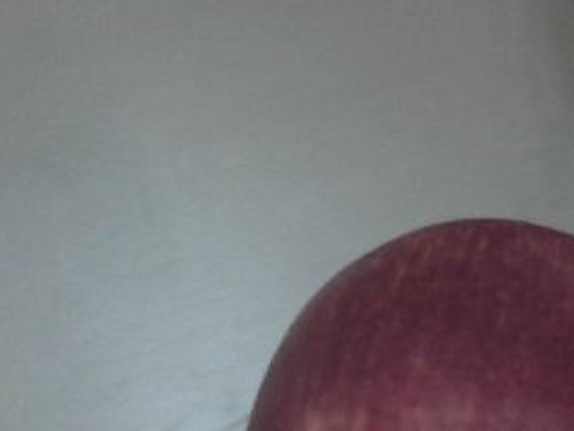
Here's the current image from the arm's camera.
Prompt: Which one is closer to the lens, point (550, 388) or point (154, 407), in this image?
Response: point (550, 388)

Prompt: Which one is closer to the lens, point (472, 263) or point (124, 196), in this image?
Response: point (472, 263)

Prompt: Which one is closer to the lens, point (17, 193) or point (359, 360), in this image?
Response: point (359, 360)

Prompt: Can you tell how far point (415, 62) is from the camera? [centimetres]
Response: 28.4

